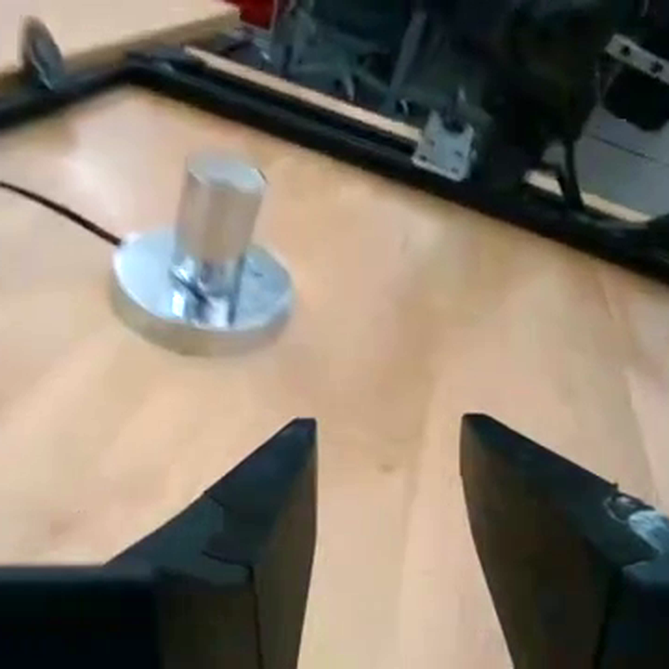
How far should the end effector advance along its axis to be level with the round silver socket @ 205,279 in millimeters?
213 mm
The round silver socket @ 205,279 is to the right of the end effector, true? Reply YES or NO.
NO
